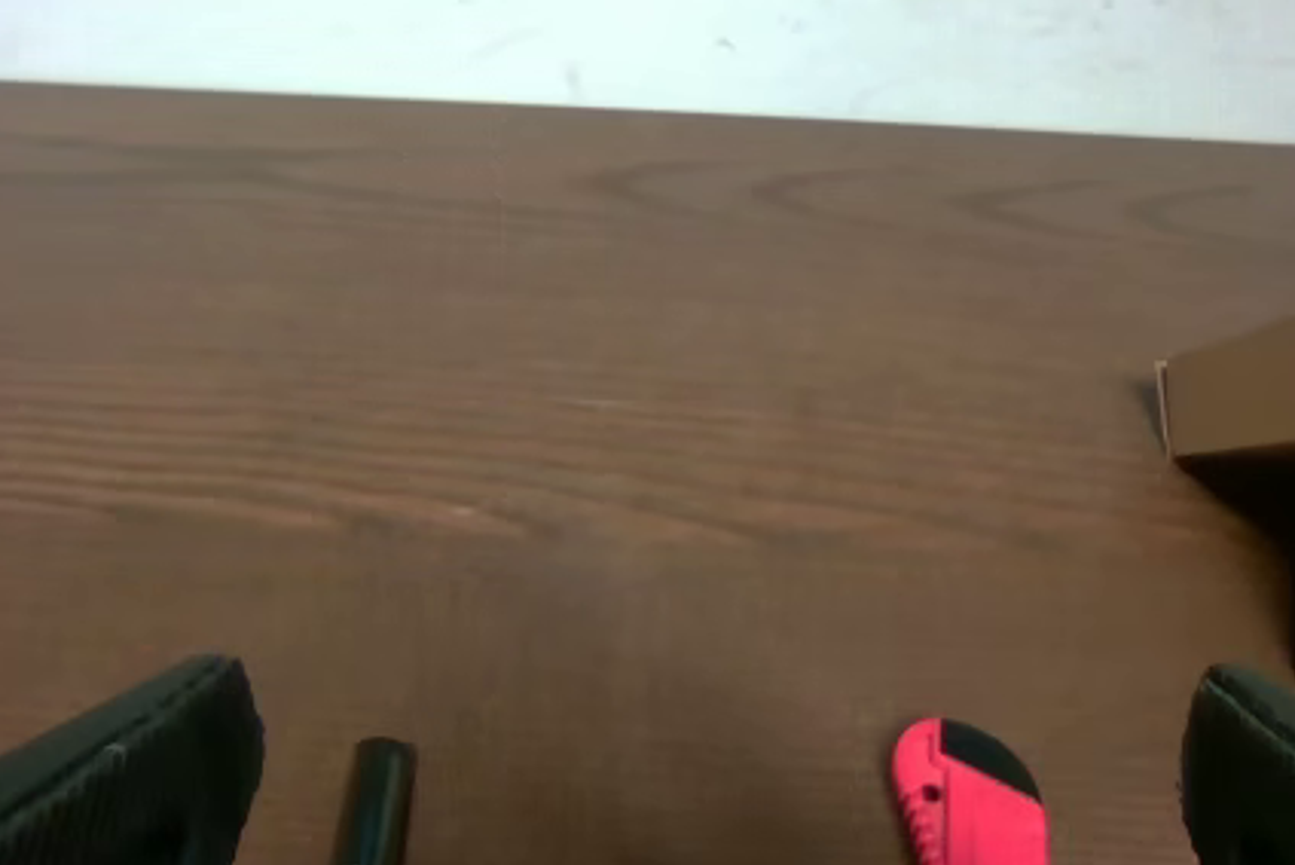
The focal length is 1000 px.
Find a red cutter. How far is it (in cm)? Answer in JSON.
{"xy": [963, 787], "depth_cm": 24.4}
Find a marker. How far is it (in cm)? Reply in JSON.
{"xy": [374, 826], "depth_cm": 23.0}
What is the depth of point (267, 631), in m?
0.286
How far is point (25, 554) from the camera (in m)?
0.301
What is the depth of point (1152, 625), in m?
0.308
